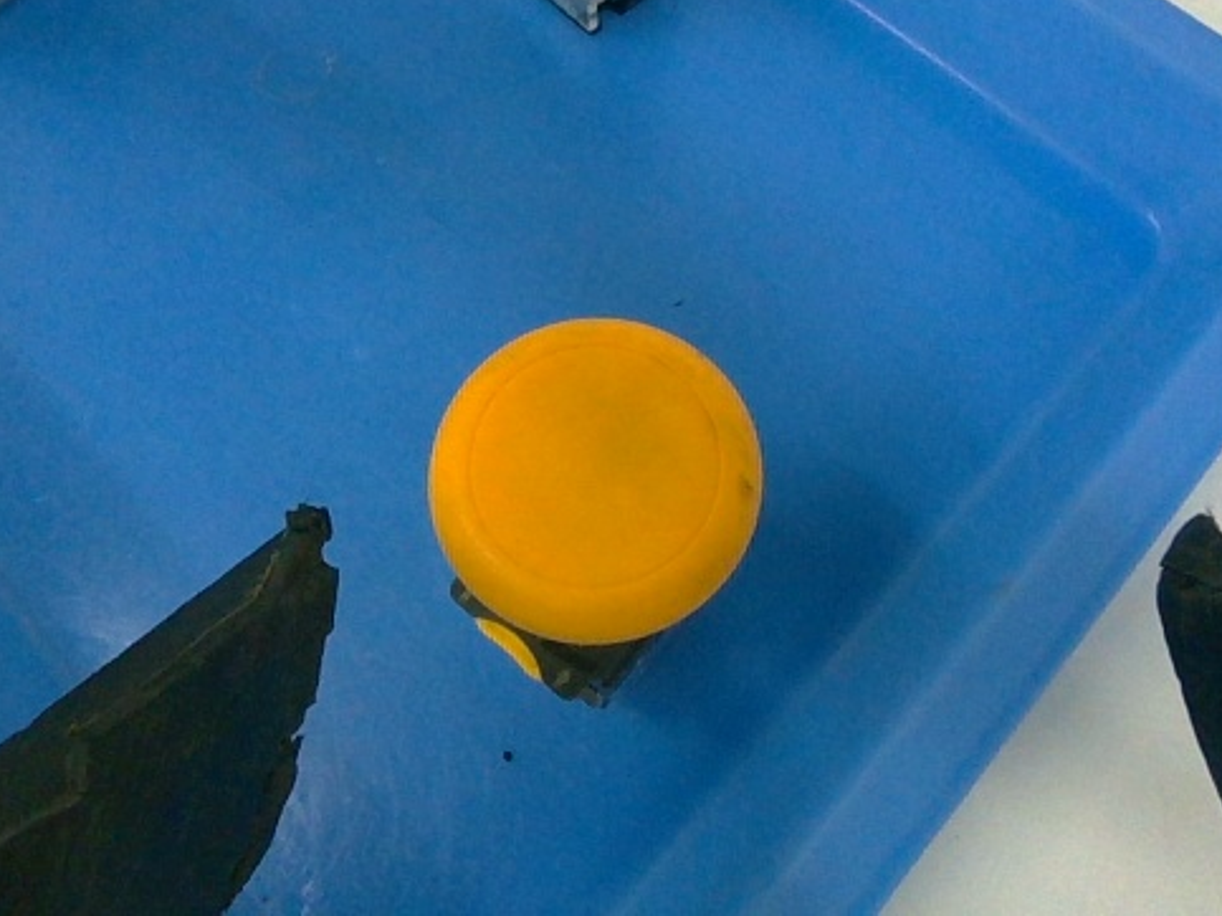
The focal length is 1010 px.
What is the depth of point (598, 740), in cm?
16.9
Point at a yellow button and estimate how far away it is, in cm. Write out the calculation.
Position in the image: (593, 479)
Edge pixels: (477, 367), (699, 606)
Apparent span = sqrt((699 - 477)^2 + (606 - 367)^2) = 326 px
True span ≈ 3.8 cm
Distance = focal length * true span / apparent span = 1010 * 3.8 / 326 = 11.8 cm
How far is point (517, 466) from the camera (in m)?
0.114
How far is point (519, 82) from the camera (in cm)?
23.0
